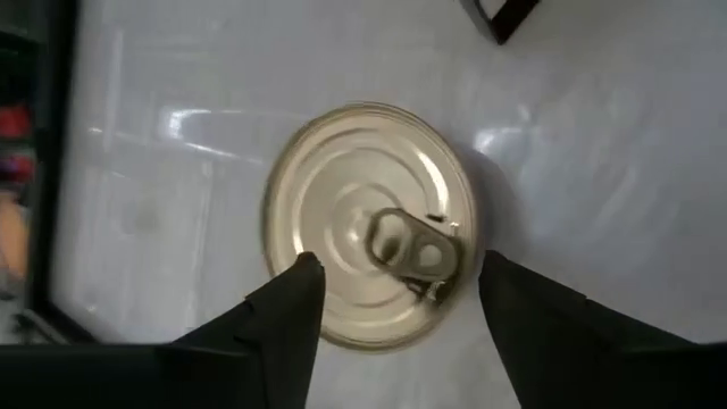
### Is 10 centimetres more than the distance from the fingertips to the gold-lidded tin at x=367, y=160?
yes

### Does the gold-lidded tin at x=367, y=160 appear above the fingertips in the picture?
yes

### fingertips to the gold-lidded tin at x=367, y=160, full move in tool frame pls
left 1.0 centimetres, up 2.2 centimetres, forward 5.2 centimetres

